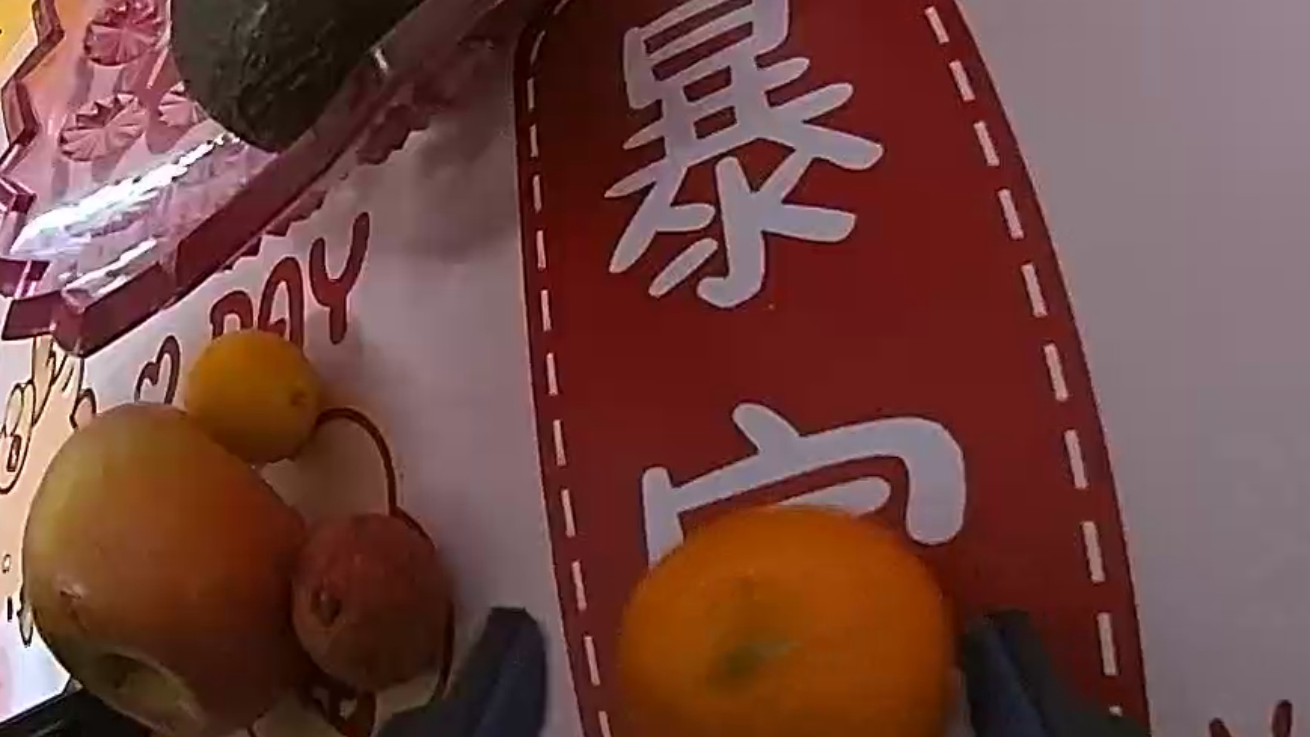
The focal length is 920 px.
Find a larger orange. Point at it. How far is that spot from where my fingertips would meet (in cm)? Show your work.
Where the fingertips would meet: pixel (764, 640), depth: about 12.9 cm
Larger orange: pixel (792, 644), depth: about 10.3 cm
Ahead = object depth - fingertip depth = 10.3 - 12.9 = -2.6 cm
Right of the fingertips: about 0.3 cm
Down from the fingertips: about -0.7 cm
Total distance = sqrt(ahead^2 + right^2 + down^2) = sqrt((-2.6)^2 + 0.3^2 + (-0.7)^2) = 2.7 cm
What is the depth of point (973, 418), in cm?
13.5
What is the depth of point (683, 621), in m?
0.11
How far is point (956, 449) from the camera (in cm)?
13.6
